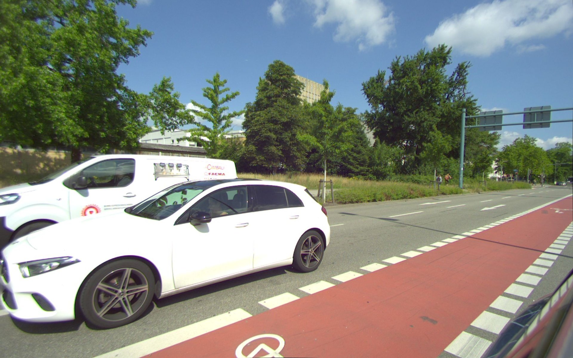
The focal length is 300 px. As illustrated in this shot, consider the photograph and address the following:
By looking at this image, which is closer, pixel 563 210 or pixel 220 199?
pixel 220 199

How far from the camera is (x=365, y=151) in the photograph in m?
35.1

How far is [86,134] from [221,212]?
603 inches

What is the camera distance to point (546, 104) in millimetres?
24675

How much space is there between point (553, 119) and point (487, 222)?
21543 millimetres

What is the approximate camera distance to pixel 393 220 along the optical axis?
405 inches

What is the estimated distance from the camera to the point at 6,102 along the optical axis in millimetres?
9699

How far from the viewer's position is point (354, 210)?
13.1 m

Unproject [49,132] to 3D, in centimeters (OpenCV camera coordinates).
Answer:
(-1048, -188, 1334)

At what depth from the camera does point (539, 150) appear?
74886 mm

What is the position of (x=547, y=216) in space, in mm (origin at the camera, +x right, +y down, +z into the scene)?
(10877, 1614, 12175)

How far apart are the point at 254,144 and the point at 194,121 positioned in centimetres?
586

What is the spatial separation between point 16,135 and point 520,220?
18739 millimetres

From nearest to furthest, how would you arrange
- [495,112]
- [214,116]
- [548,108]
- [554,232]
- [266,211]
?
[266,211] < [554,232] < [214,116] < [548,108] < [495,112]

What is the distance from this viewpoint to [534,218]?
11472 millimetres

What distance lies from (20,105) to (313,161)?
96.4 feet

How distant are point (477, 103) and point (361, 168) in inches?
645

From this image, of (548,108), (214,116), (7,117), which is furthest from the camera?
(548,108)

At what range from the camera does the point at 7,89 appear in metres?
9.58

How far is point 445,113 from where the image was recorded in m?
38.8

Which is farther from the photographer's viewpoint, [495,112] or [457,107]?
[457,107]

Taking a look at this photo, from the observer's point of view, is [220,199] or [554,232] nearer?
[220,199]

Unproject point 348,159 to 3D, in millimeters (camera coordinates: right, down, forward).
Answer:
(8192, -1899, 37105)
